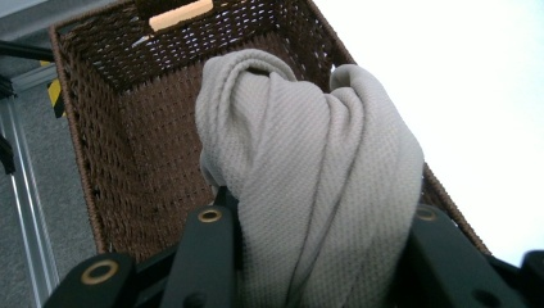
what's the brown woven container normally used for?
it's normally used for storing or carrying things like laundry.
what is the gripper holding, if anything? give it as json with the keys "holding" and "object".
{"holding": true, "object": "grey cloth"}
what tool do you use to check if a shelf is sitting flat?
a spirit level
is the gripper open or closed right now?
it's closed around the bunched-up grey cloth.
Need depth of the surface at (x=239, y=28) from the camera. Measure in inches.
15.4
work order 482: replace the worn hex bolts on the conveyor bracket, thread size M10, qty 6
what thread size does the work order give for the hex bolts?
the work order gives the thread size as M10.
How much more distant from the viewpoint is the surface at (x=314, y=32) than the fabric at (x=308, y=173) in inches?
9.2
